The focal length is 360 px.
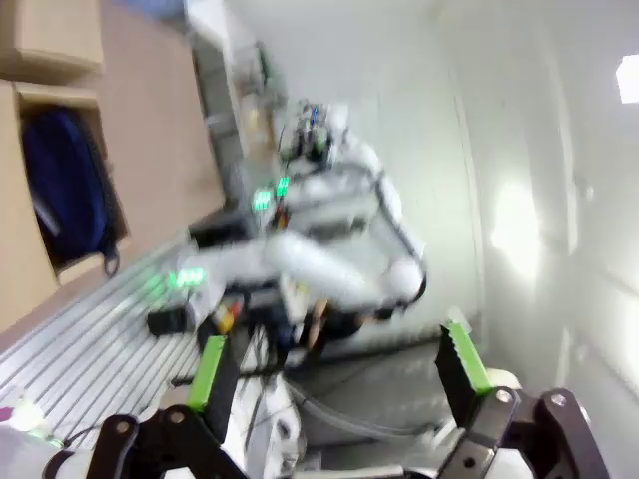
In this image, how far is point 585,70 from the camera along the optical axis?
146.7 centimetres

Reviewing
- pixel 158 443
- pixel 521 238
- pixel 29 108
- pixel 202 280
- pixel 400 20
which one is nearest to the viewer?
pixel 158 443

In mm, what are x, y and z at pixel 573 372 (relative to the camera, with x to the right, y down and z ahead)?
(1862, 936, 2073)

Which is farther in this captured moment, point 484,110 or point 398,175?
point 398,175

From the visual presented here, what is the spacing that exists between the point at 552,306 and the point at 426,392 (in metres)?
1.293

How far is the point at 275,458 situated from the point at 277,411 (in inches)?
7.62

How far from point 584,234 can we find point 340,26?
288.5cm

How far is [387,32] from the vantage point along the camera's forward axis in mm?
3172

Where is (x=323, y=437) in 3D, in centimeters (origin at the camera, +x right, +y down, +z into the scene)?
(3.6, 158.7, 269.7)

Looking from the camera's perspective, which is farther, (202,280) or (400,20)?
(400,20)

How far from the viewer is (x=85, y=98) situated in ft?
1.309

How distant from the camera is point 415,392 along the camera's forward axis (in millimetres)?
2924

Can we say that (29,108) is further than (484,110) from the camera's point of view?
No

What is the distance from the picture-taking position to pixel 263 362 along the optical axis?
50.77 inches

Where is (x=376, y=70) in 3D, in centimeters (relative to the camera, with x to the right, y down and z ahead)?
(56.7, -173.0, 327.1)

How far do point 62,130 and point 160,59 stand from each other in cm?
58.3

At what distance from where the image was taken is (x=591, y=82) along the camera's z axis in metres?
1.457

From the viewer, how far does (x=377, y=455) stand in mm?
2392

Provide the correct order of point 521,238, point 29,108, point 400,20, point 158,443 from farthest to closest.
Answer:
point 400,20 → point 521,238 → point 29,108 → point 158,443

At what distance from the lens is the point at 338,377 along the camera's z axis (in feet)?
11.208

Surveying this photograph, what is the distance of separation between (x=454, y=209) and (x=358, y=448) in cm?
250.2

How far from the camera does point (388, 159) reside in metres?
3.491

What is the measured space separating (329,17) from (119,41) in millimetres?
3167
